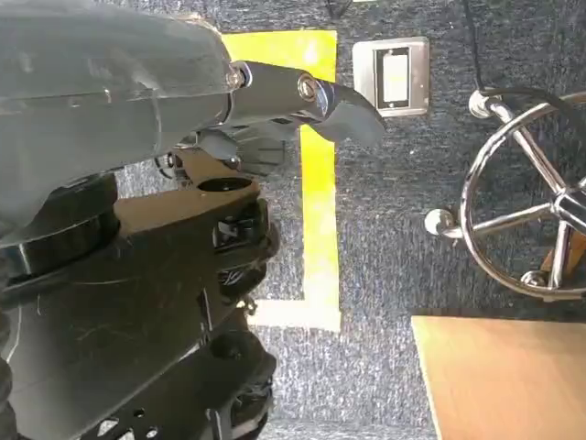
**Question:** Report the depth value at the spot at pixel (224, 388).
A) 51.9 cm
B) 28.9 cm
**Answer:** B) 28.9 cm

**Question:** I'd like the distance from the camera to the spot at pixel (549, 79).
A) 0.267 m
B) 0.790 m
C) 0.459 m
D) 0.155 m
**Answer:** C) 0.459 m

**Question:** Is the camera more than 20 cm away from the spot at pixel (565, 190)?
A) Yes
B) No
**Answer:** A) Yes

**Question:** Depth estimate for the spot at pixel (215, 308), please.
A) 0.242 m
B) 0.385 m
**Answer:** A) 0.242 m

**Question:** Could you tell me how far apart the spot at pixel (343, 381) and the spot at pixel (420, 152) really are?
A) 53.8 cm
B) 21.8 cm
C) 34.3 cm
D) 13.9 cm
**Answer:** C) 34.3 cm

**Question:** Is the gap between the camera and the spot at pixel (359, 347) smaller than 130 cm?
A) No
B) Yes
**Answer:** B) Yes

